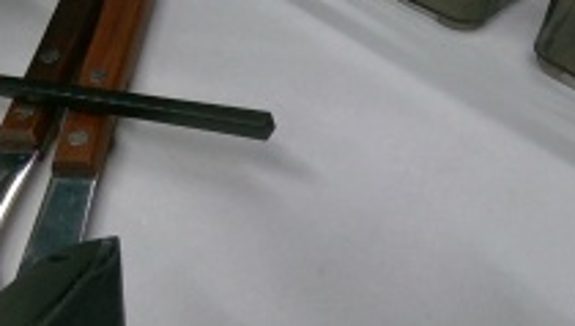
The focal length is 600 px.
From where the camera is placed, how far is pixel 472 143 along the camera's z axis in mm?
181

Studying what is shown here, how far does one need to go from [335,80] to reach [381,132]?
0.028 meters

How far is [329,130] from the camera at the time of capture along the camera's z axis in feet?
0.612

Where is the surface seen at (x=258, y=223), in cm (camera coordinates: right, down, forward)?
(-0.8, 1.7, 16.2)

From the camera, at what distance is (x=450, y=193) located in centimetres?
16.8

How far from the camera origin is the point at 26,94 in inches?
7.26

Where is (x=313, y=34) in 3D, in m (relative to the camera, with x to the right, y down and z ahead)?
(0.009, -0.046, 0.220)

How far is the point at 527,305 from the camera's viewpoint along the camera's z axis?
143 millimetres

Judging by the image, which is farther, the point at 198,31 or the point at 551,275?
the point at 198,31

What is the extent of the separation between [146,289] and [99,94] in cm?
6.4

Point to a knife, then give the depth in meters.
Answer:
(64, 206), 0.161 meters

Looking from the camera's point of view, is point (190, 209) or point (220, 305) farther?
point (190, 209)

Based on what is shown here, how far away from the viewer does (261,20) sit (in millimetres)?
226

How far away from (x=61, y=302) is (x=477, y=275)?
4.27 inches

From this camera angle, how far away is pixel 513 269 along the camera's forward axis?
150 millimetres

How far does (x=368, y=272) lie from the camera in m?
0.150

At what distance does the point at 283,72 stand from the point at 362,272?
83mm

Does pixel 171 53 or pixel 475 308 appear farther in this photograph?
pixel 171 53
